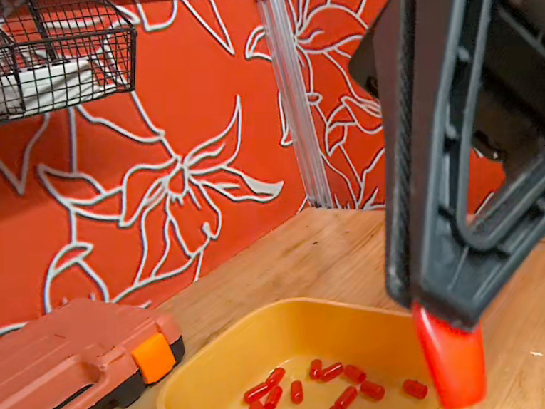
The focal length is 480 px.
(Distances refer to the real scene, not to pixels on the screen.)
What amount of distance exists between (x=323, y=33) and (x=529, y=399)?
705 millimetres

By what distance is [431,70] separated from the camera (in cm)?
9.6

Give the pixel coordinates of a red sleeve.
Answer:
[451,363]

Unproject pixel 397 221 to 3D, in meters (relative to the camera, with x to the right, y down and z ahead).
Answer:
(0.025, 0.003, 0.095)

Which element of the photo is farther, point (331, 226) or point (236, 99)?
point (236, 99)

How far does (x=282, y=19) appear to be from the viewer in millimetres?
926

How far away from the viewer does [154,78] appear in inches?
31.25

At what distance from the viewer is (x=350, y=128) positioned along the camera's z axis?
0.919m

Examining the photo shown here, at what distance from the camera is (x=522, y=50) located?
106 millimetres

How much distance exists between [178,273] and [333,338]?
0.392m

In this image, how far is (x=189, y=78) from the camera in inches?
32.81

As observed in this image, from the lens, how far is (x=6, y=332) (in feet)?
2.161

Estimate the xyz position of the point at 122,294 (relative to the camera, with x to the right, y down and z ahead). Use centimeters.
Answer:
(-19.2, 12.1, 75.3)

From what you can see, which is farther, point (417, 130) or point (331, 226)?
point (331, 226)

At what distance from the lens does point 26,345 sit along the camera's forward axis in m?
0.602

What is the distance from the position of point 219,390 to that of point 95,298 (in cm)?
32.2

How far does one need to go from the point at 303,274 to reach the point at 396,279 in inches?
24.02

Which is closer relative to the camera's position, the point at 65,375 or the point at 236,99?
the point at 65,375
